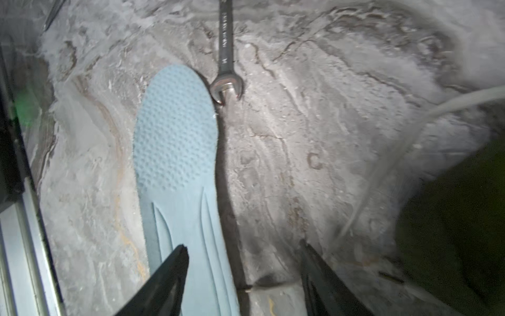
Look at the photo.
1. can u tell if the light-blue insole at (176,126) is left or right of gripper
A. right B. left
B.
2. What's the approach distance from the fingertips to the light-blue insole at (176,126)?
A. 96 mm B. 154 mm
A.
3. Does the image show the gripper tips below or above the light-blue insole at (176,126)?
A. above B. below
B.
